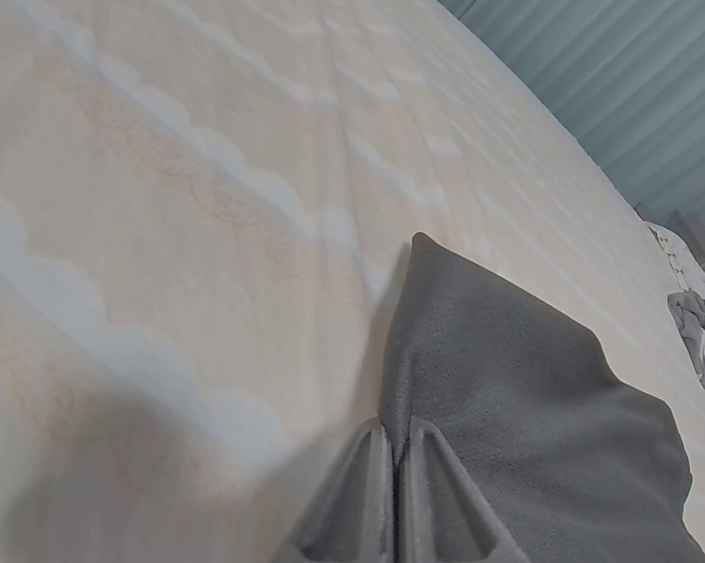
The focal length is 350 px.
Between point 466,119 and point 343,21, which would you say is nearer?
point 343,21

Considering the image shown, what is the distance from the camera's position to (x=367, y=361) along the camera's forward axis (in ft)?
0.380

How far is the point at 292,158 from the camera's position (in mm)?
136

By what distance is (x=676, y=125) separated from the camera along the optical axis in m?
1.113

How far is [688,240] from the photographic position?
52.46 inches

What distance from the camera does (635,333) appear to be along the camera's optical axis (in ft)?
1.078

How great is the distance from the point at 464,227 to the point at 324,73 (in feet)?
0.401

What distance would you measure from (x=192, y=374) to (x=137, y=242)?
3.9 cm

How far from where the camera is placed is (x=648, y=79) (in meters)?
1.044

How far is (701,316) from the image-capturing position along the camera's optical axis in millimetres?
554

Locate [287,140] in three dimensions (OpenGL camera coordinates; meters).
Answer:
(-0.028, 0.058, -0.140)

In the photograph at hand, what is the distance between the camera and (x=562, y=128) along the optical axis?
37.62 inches

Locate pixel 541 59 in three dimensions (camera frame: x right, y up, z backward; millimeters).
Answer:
(785, 935, -1172)

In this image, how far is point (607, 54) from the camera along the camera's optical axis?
1.053m

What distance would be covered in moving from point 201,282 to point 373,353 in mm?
60

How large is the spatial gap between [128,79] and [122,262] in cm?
7.8

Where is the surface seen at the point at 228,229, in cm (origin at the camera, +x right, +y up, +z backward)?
(-3.9, 1.6, -10.7)

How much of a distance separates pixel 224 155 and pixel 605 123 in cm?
177.2

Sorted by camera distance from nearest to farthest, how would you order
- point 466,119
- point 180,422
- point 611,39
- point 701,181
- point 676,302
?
point 180,422 → point 466,119 → point 676,302 → point 611,39 → point 701,181

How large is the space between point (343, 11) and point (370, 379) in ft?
1.069

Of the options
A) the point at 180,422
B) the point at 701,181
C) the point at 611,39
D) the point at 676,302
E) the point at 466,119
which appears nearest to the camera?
the point at 180,422

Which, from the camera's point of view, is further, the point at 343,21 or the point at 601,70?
the point at 601,70

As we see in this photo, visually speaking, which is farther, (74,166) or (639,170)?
(639,170)
